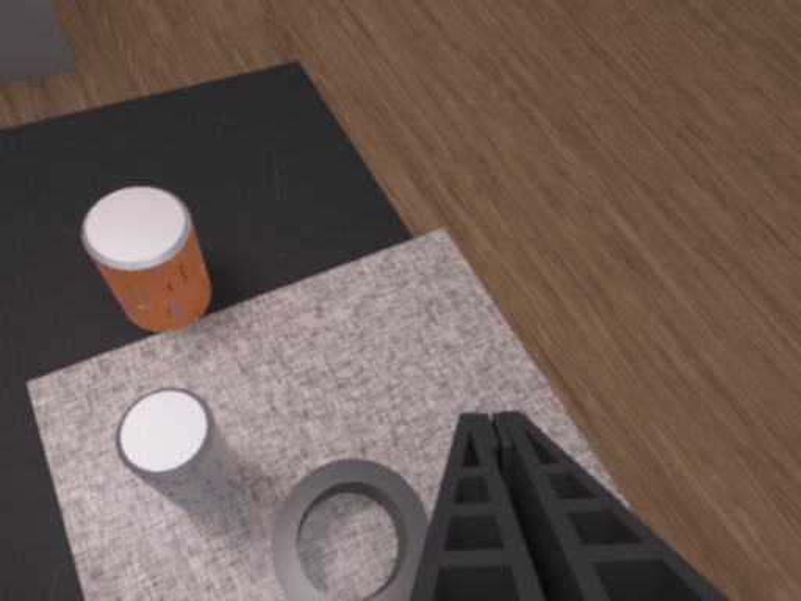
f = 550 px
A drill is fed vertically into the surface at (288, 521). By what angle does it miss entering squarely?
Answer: 1°.
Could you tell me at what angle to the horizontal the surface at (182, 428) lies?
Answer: 0°.
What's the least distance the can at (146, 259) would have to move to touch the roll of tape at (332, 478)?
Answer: 0.173 meters.
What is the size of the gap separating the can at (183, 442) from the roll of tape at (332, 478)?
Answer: 0.043 meters.
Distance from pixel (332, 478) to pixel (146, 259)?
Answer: 0.203 meters.
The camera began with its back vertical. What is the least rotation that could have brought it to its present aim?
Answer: 60°.
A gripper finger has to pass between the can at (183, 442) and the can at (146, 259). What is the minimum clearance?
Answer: 0.101 meters.
